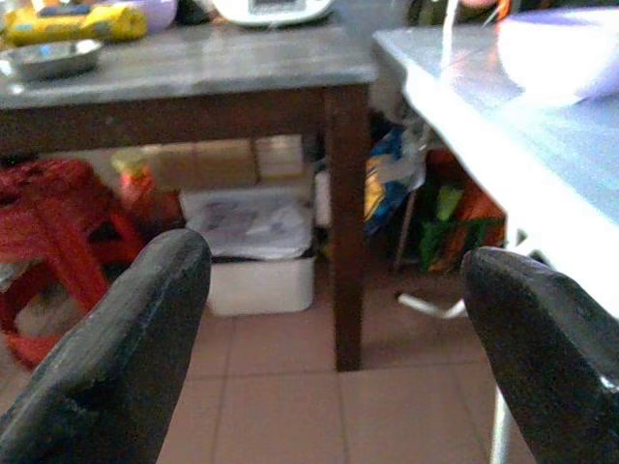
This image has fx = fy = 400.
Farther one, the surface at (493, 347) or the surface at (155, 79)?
surface at (155, 79)
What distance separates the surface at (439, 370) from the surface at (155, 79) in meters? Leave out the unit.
0.880
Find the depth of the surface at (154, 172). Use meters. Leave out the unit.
1.137
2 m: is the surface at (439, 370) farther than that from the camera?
nope
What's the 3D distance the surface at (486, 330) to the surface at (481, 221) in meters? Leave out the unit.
1.053
